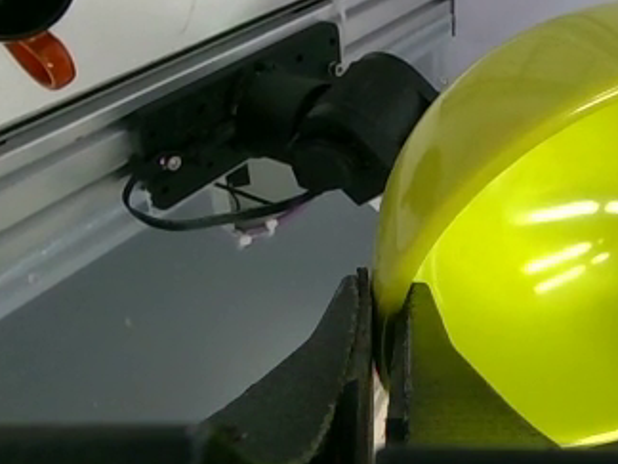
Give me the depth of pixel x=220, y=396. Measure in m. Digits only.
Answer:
0.634
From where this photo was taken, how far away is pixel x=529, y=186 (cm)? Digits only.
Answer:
16.9
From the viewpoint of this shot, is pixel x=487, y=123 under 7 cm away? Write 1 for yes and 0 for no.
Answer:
0
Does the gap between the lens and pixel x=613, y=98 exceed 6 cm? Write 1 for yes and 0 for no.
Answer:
1
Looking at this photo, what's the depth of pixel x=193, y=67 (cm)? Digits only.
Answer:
49.8
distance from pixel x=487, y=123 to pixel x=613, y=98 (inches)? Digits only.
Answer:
0.8
